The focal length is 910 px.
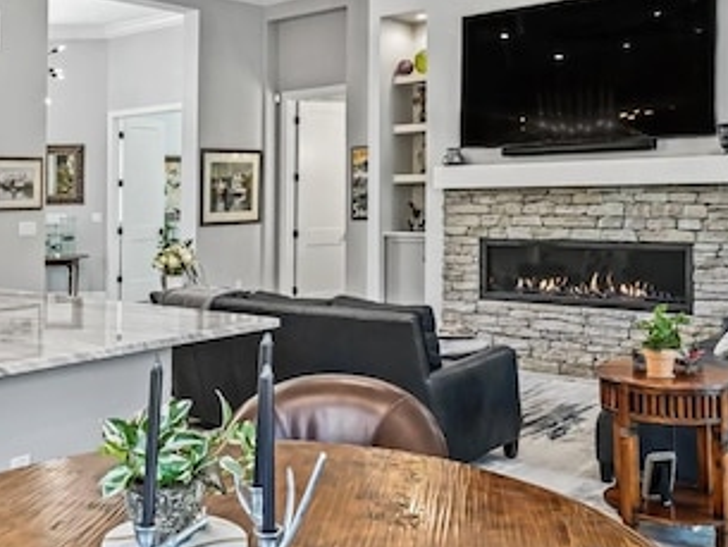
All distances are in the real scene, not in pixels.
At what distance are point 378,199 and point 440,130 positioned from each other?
3.03 feet

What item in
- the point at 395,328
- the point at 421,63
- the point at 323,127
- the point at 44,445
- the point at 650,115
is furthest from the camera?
the point at 323,127

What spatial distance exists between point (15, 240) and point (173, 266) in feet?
7.04

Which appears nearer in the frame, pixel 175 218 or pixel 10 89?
pixel 10 89

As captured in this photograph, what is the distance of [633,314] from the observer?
6898 mm

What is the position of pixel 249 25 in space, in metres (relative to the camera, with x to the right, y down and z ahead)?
(-1.20, -2.63, 9.36)

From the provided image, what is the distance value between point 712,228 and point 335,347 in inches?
132

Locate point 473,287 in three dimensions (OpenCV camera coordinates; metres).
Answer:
(0.86, 0.10, 7.68)

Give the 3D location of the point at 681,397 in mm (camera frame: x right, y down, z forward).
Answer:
(1170, 448, 3735)

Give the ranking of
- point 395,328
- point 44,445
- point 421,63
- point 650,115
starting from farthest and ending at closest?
point 421,63
point 650,115
point 395,328
point 44,445

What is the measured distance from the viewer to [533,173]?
283 inches

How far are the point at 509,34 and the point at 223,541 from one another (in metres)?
6.39

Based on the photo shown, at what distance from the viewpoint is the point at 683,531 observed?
4.03 metres

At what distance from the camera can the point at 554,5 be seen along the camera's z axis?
7032 mm

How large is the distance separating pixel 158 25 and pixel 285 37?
69.1 inches

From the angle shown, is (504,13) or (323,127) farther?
(323,127)

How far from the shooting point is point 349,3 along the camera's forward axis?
8853 mm

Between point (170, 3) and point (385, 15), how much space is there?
84.2 inches

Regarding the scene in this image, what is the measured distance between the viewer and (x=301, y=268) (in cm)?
991

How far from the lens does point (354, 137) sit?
351 inches

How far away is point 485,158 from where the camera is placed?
7.54 m

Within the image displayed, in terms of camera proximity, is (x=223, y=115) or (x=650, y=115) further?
(x=223, y=115)

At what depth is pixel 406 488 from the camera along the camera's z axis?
1.83m
